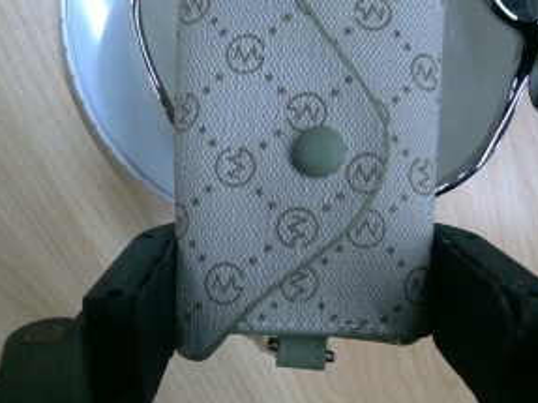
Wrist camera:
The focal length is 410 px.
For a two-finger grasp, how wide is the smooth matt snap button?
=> approximately 0.4 inches
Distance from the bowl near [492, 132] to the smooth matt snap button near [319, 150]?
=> approximately 3.3 inches
